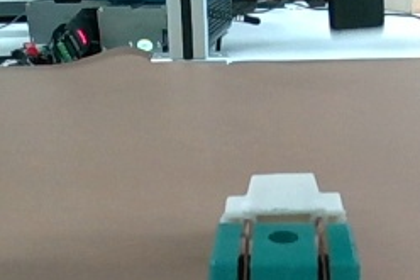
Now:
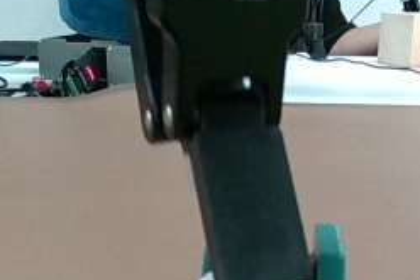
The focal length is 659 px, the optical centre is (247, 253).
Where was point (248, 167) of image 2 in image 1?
moved
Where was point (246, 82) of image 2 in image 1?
moved
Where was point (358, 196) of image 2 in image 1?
[365, 166]
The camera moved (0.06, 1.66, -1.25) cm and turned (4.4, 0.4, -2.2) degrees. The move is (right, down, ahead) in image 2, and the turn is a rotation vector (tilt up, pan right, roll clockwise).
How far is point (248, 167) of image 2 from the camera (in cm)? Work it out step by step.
In image 1: it moved, so can't triangulate
Estimated depth ~ 17.6 cm
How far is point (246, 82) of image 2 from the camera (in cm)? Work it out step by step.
In image 1: it moved, so can't triangulate
Estimated depth ~ 18.2 cm
